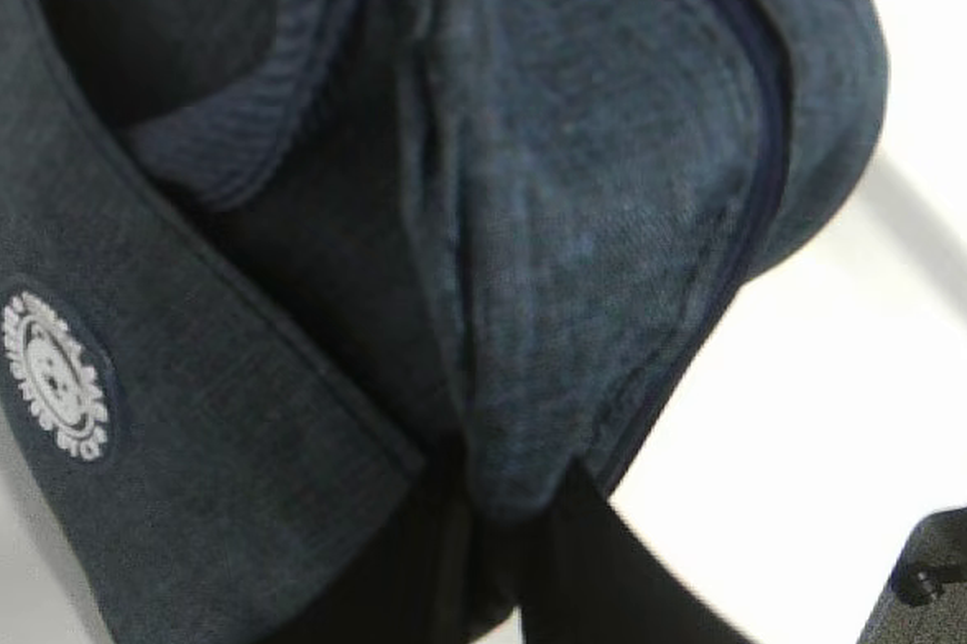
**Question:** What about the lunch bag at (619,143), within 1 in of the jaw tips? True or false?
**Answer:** False

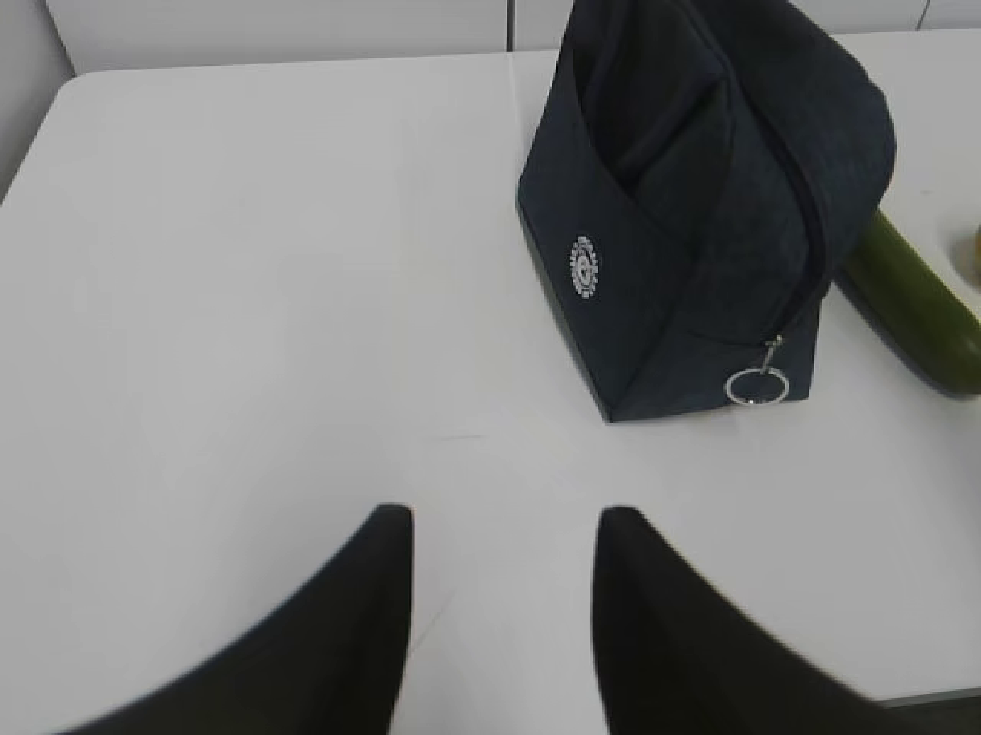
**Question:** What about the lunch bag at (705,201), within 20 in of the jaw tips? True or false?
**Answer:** True

